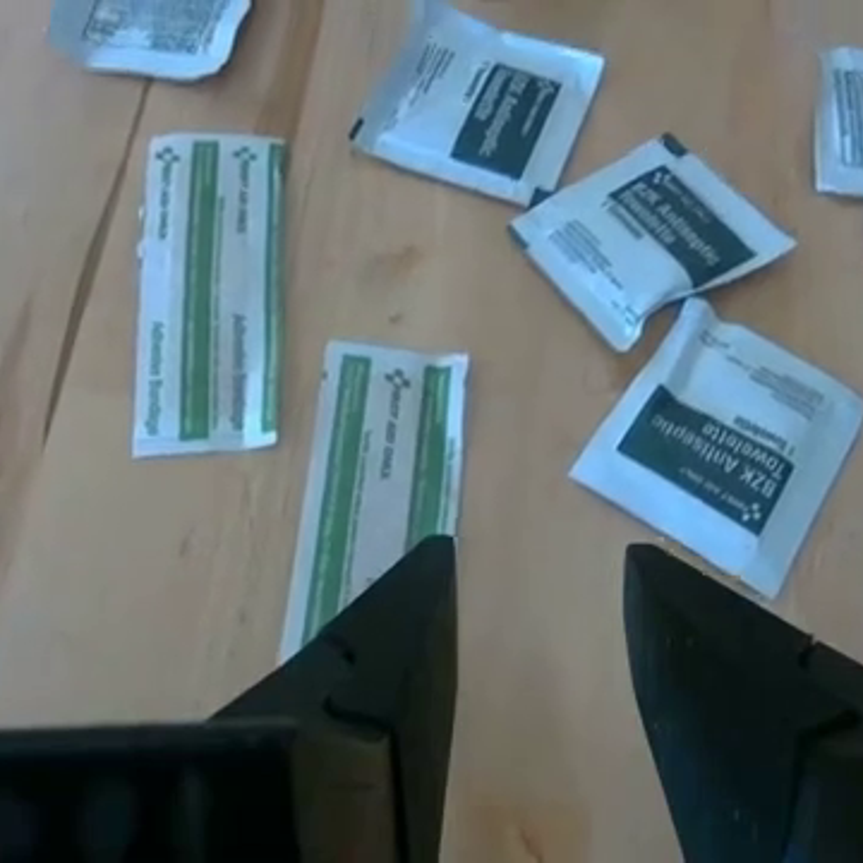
Prompt: In the left-right direction, how far is the white packet at (x=725, y=442) from the fingers? Roughly is fine.
Response: About 47 millimeters to the right, I think.

Prompt: In the left-right direction, how far is the green strip at (x=382, y=471) from the fingers? Roughly is fine.
Response: About 33 millimeters to the left, I think.

Prompt: How far in the gripper's pointing direction does the white packet at (x=725, y=442) lie beyond the fingertips? Roughly is fine.
Response: 74 millimeters.

Prompt: How much more forward travel do the fingers need to be level with the green strip at (x=382, y=471)? Roughly is fine.
Response: About 69 millimeters, forward only.

